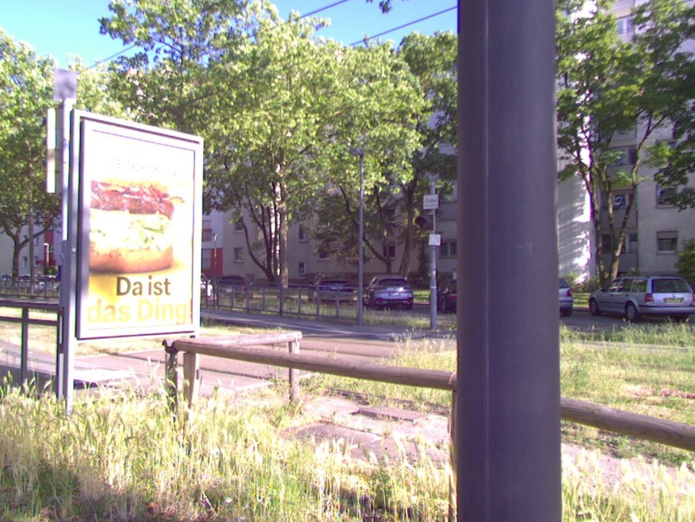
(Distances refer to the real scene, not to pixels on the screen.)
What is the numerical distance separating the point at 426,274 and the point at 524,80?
44081mm

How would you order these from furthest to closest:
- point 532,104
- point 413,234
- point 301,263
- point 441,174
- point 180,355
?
point 301,263, point 413,234, point 441,174, point 180,355, point 532,104

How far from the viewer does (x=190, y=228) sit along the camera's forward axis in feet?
19.9

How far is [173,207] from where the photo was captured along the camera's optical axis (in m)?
5.88

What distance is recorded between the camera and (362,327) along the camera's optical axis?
16.4 m

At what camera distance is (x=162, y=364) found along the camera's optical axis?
371 inches

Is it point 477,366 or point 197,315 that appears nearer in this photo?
point 197,315

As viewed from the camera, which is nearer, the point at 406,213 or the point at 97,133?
the point at 97,133

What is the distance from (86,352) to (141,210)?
5.79m

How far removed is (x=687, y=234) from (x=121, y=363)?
127 ft

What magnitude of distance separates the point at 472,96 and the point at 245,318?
53.1ft

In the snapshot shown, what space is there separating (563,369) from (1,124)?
30.2 metres

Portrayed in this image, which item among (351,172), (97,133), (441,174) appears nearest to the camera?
(97,133)

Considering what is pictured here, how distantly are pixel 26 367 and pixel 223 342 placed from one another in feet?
15.8

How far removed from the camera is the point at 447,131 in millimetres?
34775

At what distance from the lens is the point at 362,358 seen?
1041 centimetres

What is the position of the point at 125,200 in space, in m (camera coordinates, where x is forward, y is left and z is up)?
(5.44, 2.02, 0.54)

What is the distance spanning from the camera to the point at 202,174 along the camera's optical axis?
6.21 m

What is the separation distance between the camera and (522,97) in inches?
78.7

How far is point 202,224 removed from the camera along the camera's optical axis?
6.25 meters

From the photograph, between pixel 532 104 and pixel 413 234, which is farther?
pixel 413 234

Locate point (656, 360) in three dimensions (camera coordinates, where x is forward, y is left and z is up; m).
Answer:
(10.18, -4.75, -1.50)

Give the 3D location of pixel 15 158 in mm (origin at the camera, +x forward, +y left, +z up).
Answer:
(32138, 18174, 5434)
